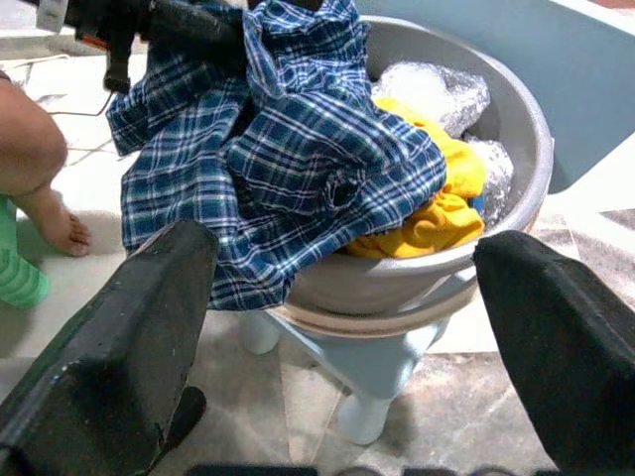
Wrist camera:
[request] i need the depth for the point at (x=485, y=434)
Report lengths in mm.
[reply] 739 millimetres.
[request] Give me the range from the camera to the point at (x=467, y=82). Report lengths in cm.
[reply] 41 centimetres.
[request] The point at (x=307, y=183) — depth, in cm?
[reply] 25 centimetres.
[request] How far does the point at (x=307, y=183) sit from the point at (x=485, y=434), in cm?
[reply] 71 centimetres.
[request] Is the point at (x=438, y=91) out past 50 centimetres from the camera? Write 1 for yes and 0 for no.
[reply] 0
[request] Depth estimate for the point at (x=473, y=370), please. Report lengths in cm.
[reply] 81 centimetres.
